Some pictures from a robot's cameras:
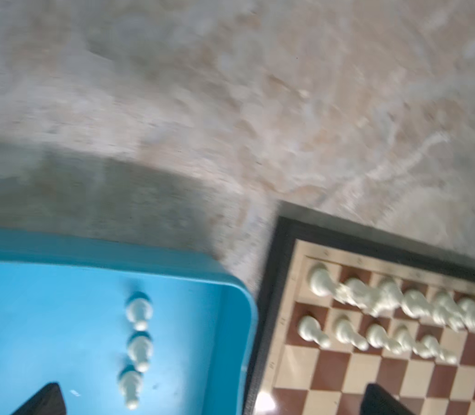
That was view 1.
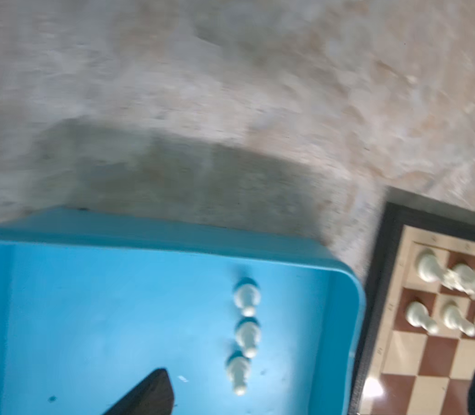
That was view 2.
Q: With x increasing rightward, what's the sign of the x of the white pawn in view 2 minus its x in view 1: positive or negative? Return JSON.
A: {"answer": "positive"}
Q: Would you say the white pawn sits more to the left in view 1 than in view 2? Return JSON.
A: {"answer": "yes"}
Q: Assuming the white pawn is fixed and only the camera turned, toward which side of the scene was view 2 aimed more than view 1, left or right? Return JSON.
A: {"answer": "left"}
